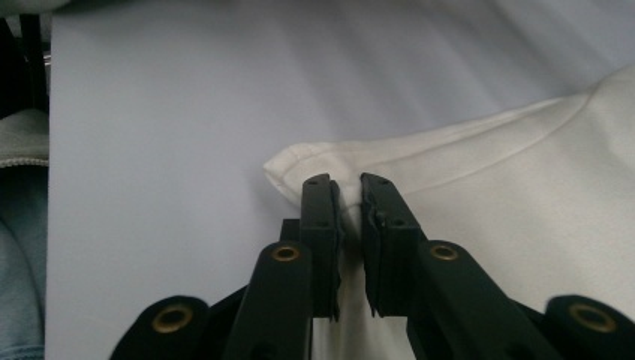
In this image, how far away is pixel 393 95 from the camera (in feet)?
0.47

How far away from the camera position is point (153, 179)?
12.2cm

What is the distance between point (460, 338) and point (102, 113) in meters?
0.15

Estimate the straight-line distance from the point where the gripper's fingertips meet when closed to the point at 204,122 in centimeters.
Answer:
6.7

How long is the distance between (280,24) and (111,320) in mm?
140

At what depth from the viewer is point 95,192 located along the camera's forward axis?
0.12 meters

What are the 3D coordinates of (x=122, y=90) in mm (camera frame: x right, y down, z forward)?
(-84, -39, 139)

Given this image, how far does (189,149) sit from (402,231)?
9.1 centimetres

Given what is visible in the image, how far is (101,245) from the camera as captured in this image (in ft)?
0.36

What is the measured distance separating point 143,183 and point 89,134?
0.112 ft

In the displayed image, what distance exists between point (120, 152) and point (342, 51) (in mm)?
104

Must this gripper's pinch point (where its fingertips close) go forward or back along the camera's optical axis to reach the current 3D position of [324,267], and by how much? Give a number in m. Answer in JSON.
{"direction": "back", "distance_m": 0.036}

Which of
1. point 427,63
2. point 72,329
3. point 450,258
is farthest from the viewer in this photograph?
point 427,63

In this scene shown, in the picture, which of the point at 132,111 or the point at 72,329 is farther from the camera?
the point at 132,111

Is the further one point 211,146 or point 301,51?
point 301,51

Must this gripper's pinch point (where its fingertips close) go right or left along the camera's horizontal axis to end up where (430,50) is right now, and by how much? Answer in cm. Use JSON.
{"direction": "right", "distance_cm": 4.5}

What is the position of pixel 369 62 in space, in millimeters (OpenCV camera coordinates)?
(24, -54, 148)

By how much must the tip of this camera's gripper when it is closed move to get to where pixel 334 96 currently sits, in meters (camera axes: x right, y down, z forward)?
(-0.001, -0.045, 0.028)

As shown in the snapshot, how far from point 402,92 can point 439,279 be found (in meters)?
0.10

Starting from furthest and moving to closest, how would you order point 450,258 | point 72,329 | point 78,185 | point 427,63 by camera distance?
point 427,63 → point 78,185 → point 72,329 → point 450,258

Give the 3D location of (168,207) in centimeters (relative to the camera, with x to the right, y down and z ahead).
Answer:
(-5.3, 1.0, 11.7)

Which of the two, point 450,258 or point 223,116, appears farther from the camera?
point 223,116

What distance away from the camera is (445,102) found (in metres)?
0.14

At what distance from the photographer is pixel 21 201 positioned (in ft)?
0.58

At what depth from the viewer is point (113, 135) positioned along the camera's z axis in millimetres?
129

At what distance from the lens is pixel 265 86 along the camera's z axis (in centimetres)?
14.2

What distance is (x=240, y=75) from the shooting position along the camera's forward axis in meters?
0.14
